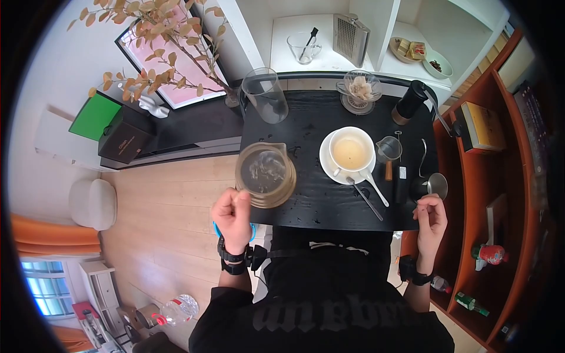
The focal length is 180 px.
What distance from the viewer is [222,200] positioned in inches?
10.17

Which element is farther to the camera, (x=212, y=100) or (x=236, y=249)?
(x=212, y=100)

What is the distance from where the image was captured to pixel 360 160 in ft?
1.350

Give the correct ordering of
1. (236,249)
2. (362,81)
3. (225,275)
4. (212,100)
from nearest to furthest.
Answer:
(236,249)
(225,275)
(362,81)
(212,100)

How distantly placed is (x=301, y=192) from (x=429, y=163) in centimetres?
38.2

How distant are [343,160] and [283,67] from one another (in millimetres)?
365

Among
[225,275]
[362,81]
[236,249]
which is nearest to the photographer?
[236,249]

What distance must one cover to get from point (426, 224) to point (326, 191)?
0.840ft

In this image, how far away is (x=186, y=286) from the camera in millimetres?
1188

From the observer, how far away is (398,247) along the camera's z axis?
0.967 metres

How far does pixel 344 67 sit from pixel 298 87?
453 mm

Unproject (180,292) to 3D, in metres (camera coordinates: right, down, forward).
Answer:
(-0.943, 1.030, 1.181)

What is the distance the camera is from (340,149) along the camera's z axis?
1.386 feet

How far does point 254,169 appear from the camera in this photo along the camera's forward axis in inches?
14.20

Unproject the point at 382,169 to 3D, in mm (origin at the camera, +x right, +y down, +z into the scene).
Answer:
(262, -23, 439)

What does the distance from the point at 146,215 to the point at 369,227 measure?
5.820 ft

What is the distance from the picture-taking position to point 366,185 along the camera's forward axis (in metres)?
0.424

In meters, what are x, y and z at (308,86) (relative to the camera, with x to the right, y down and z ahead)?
(0.126, -0.486, 0.870)

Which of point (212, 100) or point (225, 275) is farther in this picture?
point (212, 100)

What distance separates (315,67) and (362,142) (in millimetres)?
300

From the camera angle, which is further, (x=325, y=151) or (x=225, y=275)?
(x=325, y=151)

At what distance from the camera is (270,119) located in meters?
0.502

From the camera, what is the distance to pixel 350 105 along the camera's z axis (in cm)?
44.1
